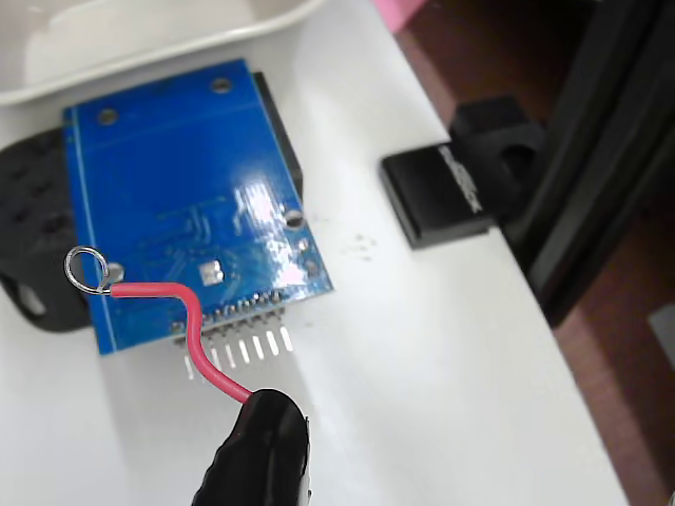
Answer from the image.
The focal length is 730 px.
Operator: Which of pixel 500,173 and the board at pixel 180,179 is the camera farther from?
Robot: Of pixel 500,173 and the board at pixel 180,179, the one farther from the camera is pixel 500,173.
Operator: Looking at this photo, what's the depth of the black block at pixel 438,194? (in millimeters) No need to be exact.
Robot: Seen from the camera, the black block at pixel 438,194 lies at a depth of 333 mm.
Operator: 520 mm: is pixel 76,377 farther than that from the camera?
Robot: no
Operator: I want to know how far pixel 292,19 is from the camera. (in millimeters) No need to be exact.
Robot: Pixel 292,19 is at a depth of 289 mm.
